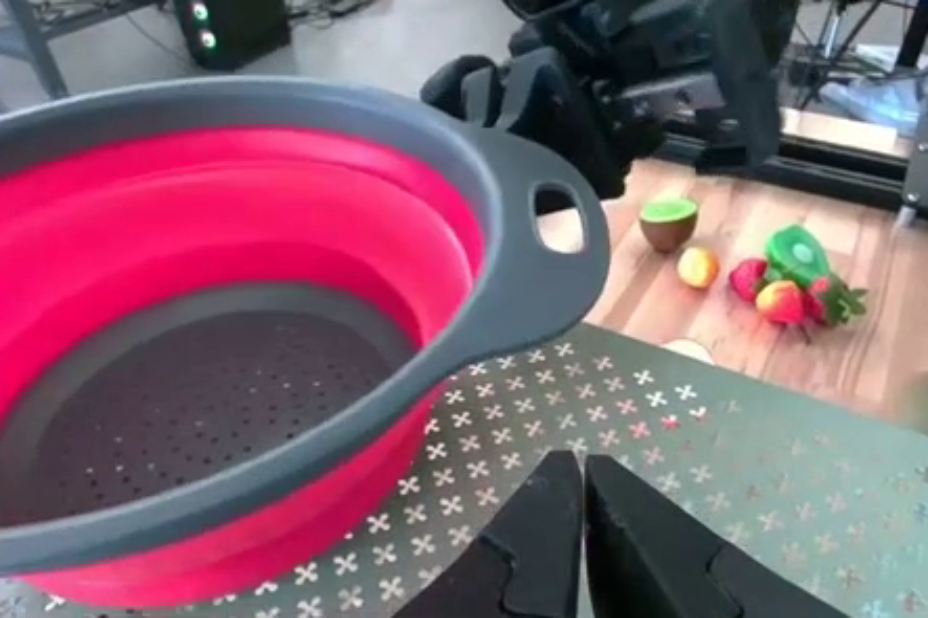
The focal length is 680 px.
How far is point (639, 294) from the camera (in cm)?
52.9
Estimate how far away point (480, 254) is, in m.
0.191
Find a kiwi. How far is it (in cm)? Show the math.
Position in the image: (671, 212)
Opposite edges: (642, 226), (694, 226)
Size in the image = 694 - 642 = 52 px
Physical size ≈ 4.2 cm
Depth = focal length × physical size / size in the image = 680 × 4.2 / 52 = 54.9 cm
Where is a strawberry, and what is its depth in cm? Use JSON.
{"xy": [746, 275], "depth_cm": 50.8}
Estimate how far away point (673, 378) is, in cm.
24.7
